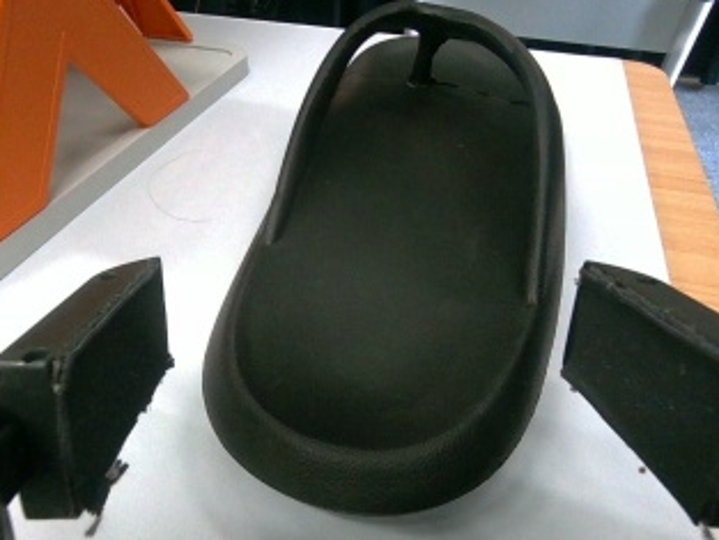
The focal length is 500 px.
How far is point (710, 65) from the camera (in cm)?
162.7
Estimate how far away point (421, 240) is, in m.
0.167
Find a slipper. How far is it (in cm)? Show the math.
Pixel: (382, 336)
Opposite edges: (270, 210), (554, 323)
Size in the image = √((554 - 270)² + (323 - 210)²) = 306 px
Actual size ≈ 9.2 cm
Depth = focal length × actual size / size in the image = 500 × 9.2 / 306 = 15.0 cm
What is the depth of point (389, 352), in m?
0.133
